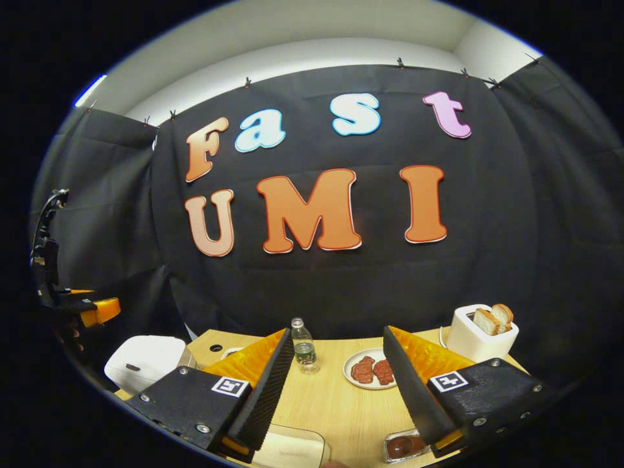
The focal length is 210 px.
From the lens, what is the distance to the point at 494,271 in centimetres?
59.8

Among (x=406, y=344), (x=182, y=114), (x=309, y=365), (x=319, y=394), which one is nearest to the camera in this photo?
(x=406, y=344)

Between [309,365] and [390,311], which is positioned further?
[390,311]

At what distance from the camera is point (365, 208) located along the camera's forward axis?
0.701 metres

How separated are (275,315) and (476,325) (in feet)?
2.499

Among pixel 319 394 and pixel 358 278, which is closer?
pixel 319 394

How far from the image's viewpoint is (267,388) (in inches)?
2.95

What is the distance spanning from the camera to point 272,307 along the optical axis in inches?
32.76

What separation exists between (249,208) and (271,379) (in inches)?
30.35

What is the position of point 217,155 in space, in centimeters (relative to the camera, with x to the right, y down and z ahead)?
(-43.3, -40.0, 80.7)

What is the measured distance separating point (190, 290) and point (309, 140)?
1.005 metres

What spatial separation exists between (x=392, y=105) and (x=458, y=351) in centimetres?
99.6

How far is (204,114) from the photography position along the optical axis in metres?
0.807

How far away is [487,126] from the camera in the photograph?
0.530m

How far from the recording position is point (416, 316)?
69.6 cm

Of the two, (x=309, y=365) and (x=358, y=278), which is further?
(x=358, y=278)

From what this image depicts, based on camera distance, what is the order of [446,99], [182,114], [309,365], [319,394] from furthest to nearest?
[182,114] > [446,99] > [309,365] > [319,394]

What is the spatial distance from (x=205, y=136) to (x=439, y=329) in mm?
1397

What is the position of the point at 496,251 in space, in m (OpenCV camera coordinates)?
(0.738, 0.078, 0.592)

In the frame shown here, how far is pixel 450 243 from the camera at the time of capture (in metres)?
0.644

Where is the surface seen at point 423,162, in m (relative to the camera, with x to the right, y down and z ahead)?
(0.395, -0.300, 0.633)

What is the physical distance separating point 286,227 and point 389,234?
37.4cm

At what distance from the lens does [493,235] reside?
59.1cm
